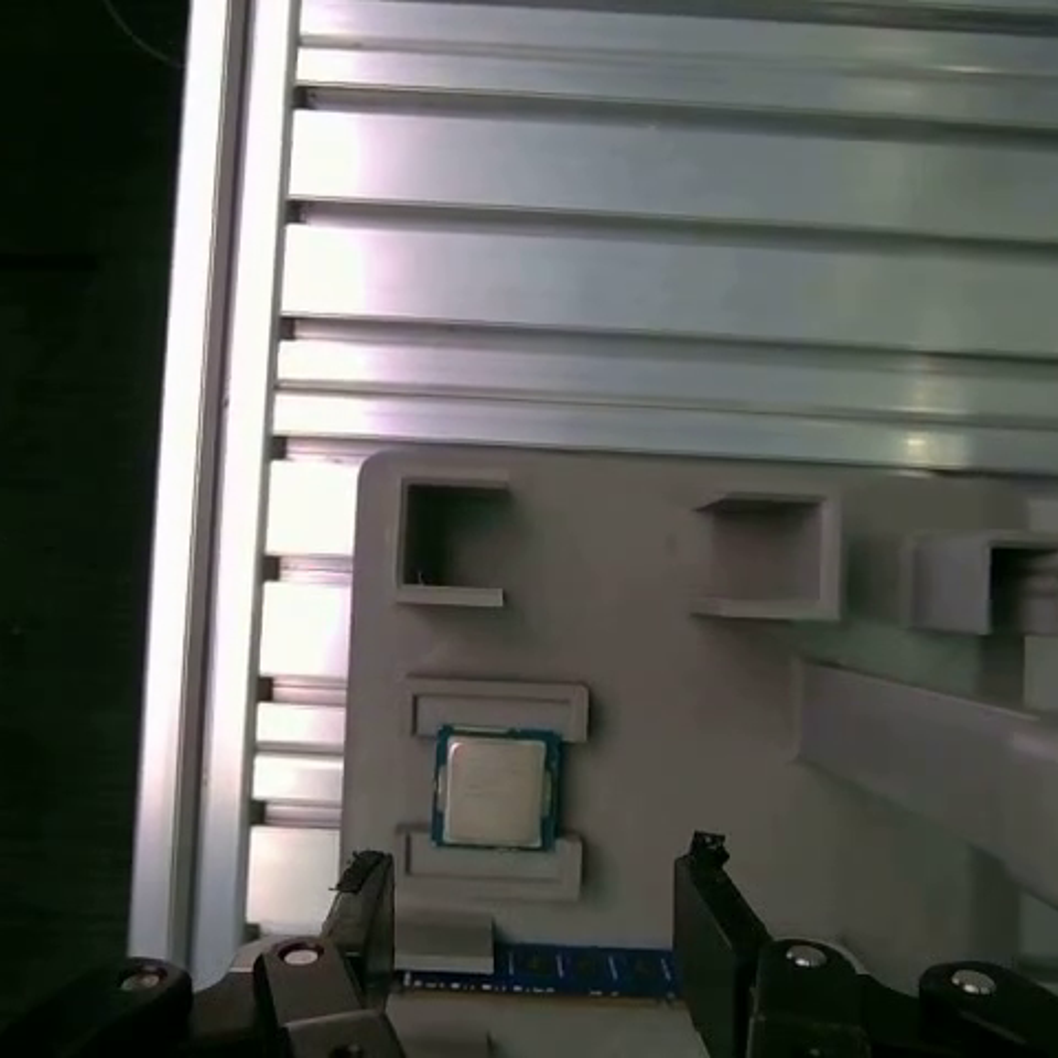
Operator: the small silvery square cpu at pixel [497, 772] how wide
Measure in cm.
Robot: approx. 3.8 cm
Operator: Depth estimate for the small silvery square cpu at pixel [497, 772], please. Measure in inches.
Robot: approx. 10.4 in
